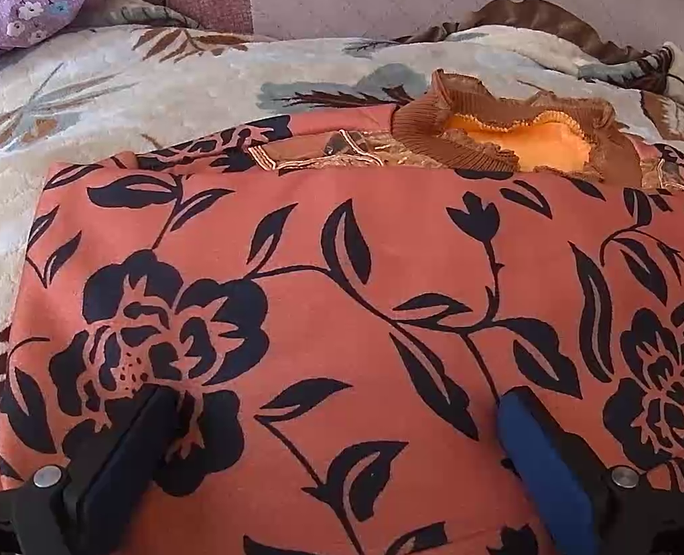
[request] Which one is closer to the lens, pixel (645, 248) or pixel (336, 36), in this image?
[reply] It's pixel (645, 248).
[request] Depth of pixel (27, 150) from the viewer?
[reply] Looks like 7.6 inches.
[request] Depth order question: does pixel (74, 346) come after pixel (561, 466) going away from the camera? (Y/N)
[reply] Y
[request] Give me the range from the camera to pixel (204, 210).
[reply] 5.3 inches from the camera.
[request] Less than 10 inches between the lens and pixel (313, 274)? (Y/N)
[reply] Y
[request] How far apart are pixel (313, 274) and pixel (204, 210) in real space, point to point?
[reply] I get 1.8 inches.
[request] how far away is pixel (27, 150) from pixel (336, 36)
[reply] Straight line: 11.4 inches.
